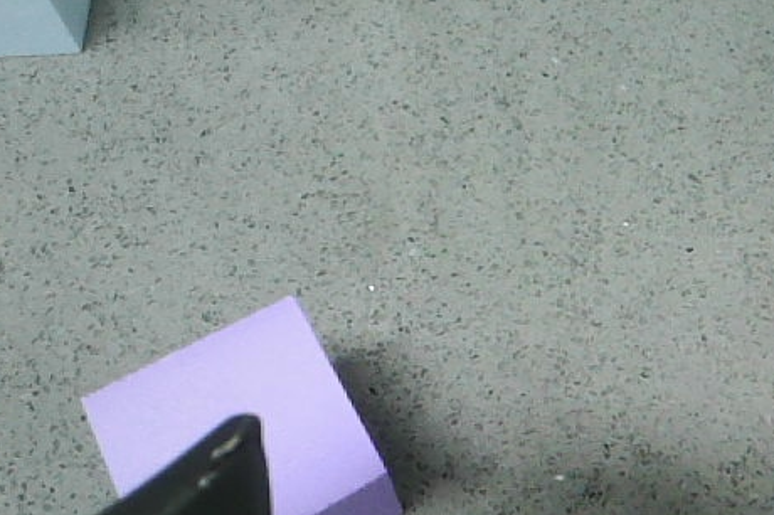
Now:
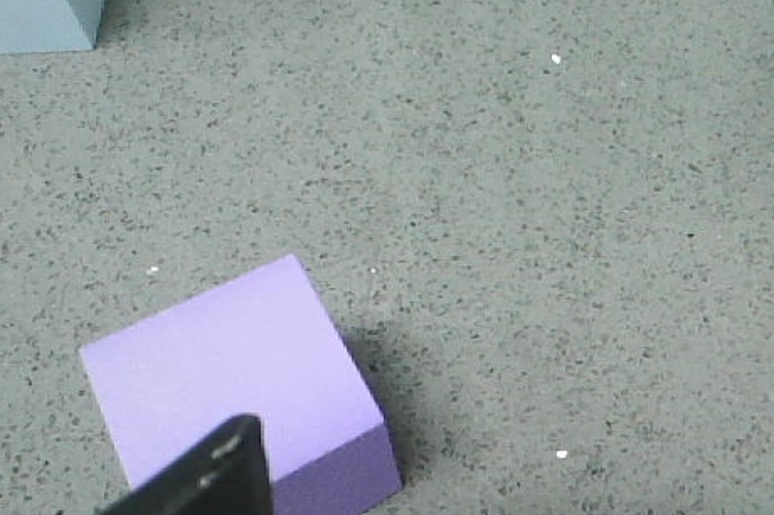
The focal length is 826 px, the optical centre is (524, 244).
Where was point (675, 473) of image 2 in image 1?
[671, 497]
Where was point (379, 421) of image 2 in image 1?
[379, 470]
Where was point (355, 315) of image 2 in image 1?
[354, 336]
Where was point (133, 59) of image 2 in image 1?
[123, 63]
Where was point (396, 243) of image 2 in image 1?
[394, 259]
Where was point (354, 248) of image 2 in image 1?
[352, 265]
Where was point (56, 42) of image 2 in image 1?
[43, 46]
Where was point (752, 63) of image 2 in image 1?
[755, 64]
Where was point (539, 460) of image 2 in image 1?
[538, 484]
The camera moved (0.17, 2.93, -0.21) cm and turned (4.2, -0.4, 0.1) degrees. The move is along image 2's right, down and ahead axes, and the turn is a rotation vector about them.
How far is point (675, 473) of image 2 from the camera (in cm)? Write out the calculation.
Match in image 1: (671, 497)
Lens distortion: small
With the camera's turn undone = (671, 497) rotated by (-4.2, 0.4, -0.1) degrees = (681, 565)
Shift in y = 565 - 473 = 92 px
Pixels from centre = 565 - 244 = 321 px
Depth = (focal length * move down - pixels from centre * move ahead) / shift = (826 * 2.93 - 321 * (-0.21)) / 92 = (2420.18 - (-67.41)) / 92 = 2487.59 / 92 = 27.0 cm
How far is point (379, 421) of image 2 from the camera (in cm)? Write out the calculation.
Match in image 1: (379, 470)
Lens distortion: small
With the camera's turn undone = (379, 470) rotated by (-4.2, 0.4, -0.1) degrees = (382, 536)
Shift in y = 536 - 421 = 115 px
Pixels from centre = 536 - 244 = 292 px
Depth = (focal length * move down - pixels from centre * move ahead) / shift = (826 * 2.93 - 292 * (-0.21)) / 115 = (2420.18 - (-61.32)) / 115 = 2481.5 / 115 = 21.6 cm
